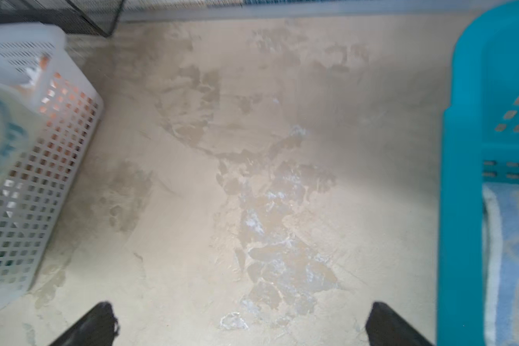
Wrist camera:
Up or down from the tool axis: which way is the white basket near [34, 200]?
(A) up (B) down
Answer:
B
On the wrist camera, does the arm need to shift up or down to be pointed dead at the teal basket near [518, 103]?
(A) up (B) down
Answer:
A
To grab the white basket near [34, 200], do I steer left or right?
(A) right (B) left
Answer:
B
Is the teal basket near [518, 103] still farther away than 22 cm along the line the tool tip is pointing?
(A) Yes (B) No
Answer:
B
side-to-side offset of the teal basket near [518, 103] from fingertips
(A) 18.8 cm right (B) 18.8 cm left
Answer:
A
